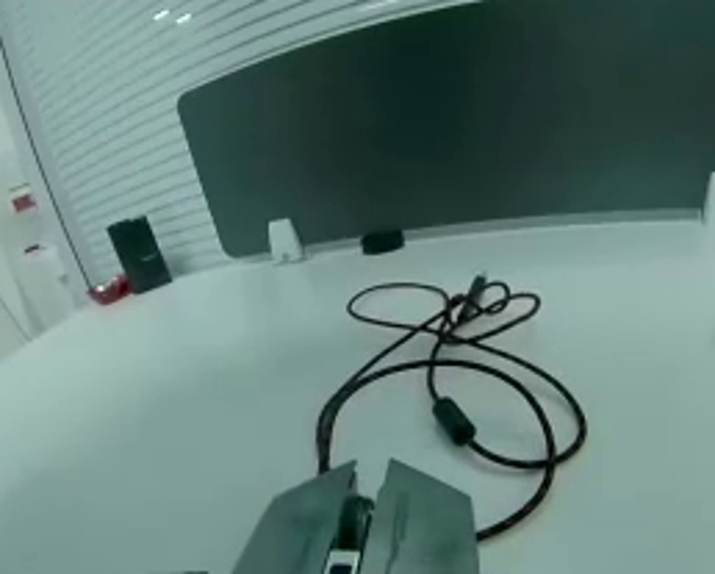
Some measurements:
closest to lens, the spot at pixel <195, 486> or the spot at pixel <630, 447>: The spot at pixel <630, 447>.
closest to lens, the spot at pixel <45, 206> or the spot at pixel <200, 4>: The spot at pixel <200, 4>.
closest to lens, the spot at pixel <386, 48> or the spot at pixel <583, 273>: The spot at pixel <583, 273>.
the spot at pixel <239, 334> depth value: 362mm.
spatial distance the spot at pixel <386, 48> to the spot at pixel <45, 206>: 674mm.
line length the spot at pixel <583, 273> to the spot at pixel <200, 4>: 561mm.
